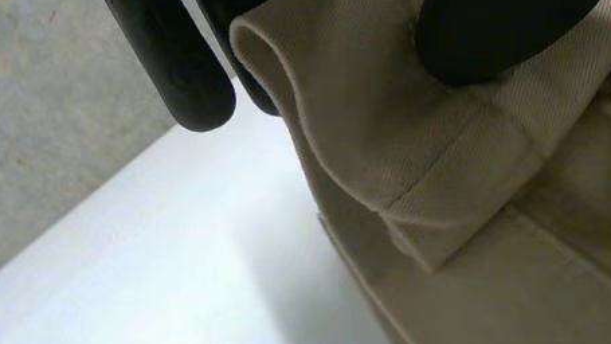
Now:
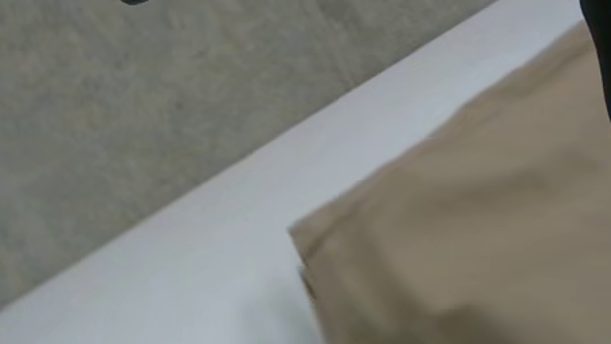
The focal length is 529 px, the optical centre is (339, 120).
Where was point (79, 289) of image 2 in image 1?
[32, 277]
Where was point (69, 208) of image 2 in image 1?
[8, 179]
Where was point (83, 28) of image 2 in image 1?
out of view
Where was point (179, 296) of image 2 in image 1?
[151, 275]
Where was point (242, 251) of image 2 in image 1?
[230, 203]
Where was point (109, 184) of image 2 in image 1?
[54, 142]
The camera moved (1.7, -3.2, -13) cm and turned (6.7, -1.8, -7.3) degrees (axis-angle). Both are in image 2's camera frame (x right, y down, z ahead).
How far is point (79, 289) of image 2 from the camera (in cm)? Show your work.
In image 1: (32, 277)
Lens distortion: small
With the camera's turn undone = (32, 277) rotated by (-6.7, 1.8, 7.3) degrees = (21, 302)
Parallax in x = 21 - 79 = -58 px
Pixels from centre = 21 - 339 = -318 px
Depth = (focal length × move right - pixels from centre × move ahead) / parallax = (529 × 1.7 - (-318) × (-13)) / (-58) = (899.3 - 4134) / (-58) = -3234.7 / (-58) = 55.8 cm
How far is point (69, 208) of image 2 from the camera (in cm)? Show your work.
In image 1: (8, 179)
Lens distortion: small
With the camera's turn undone = (8, 179) rotated by (-6.7, 1.8, 7.3) degrees = (17, 199)
Parallax in x = 17 - 69 = -52 px
Pixels from centre = 17 - 339 = -322 px
Depth = (focal length × move right - pixels from centre × move ahead) / parallax = (529 × 1.7 - (-322) × (-13)) / (-52) = (899.3 - 4186) / (-52) = -3286.7 / (-52) = 63.2 cm
